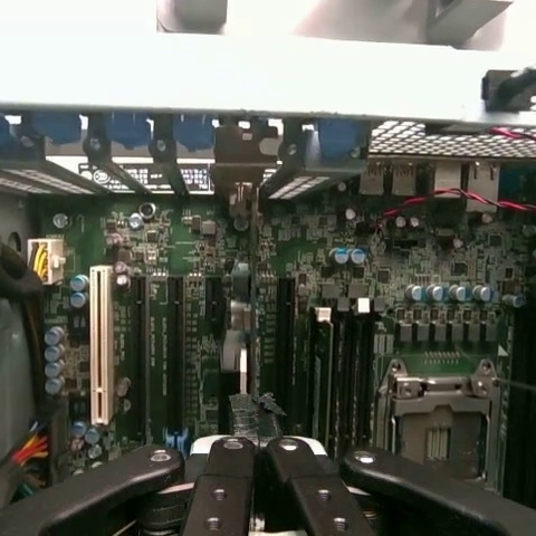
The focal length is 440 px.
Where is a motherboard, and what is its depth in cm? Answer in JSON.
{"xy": [373, 315], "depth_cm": 24.0}
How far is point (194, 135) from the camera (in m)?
0.13
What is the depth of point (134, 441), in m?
0.25
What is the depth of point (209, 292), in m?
0.24
